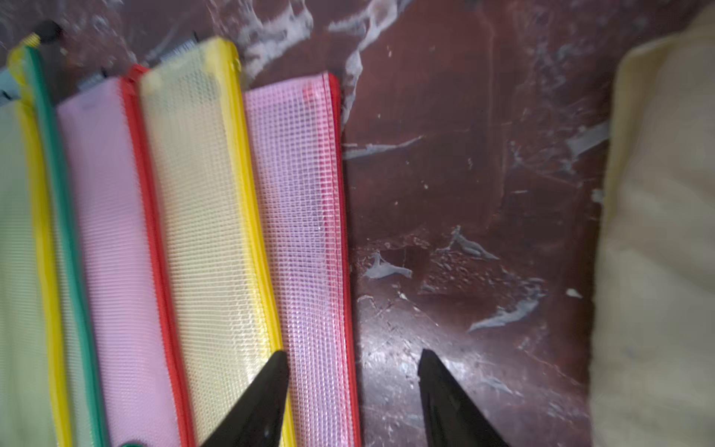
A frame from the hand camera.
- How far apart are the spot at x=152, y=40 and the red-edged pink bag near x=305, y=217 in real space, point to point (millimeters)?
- 163mm.
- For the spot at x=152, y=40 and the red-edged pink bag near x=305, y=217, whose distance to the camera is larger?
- The spot at x=152, y=40.
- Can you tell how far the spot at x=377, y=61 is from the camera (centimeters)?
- 13.0cm.
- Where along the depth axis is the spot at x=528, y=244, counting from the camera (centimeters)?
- 11.5cm.
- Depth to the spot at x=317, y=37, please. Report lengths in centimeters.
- 13.8cm.
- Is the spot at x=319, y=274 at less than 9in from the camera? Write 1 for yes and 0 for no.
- 1
